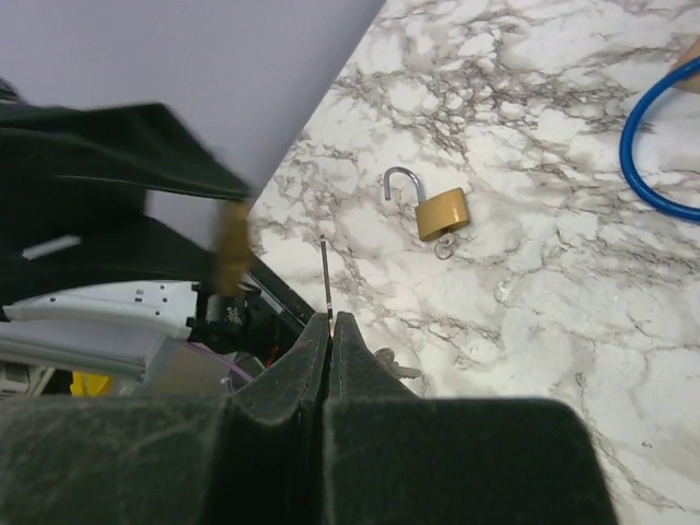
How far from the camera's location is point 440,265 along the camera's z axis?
0.529 metres

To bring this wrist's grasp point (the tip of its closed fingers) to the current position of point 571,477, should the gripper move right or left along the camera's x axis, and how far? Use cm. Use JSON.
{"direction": "right", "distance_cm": 2.2}

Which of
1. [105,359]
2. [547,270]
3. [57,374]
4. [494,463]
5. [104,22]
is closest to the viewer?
[494,463]

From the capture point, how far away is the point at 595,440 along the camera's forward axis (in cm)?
37.2

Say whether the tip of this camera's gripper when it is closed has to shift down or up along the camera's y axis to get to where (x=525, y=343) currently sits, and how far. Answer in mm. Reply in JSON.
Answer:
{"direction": "down", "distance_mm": 61}

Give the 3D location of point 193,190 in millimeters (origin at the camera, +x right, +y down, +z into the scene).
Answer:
(-84, -39, 225)

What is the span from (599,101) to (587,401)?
33.1 cm

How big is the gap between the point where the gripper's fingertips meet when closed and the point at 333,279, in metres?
0.480

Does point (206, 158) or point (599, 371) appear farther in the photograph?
point (599, 371)

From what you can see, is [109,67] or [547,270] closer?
[547,270]

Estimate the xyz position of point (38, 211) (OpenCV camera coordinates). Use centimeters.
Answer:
(-16.2, -2.7, 21.9)

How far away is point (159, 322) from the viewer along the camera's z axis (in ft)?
1.690

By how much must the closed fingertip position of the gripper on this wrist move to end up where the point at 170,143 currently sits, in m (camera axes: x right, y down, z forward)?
(-0.095, -0.087, 0.087)

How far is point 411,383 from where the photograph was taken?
19.53 inches

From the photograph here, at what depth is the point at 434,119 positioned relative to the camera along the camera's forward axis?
622 millimetres

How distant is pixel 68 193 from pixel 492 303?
0.401 m

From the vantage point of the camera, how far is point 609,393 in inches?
14.90

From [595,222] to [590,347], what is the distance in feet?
0.424

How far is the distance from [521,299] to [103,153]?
40.1cm

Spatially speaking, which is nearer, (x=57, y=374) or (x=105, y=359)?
(x=105, y=359)

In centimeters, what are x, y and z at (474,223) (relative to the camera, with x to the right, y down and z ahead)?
(14.7, -5.0, 52.1)

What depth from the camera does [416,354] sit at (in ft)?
1.660

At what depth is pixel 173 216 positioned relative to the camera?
791mm

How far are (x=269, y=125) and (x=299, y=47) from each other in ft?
0.499

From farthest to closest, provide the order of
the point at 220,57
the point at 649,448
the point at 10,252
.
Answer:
the point at 220,57, the point at 649,448, the point at 10,252

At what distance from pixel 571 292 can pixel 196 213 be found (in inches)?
25.90

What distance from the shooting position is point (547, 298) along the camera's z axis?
43.9 cm
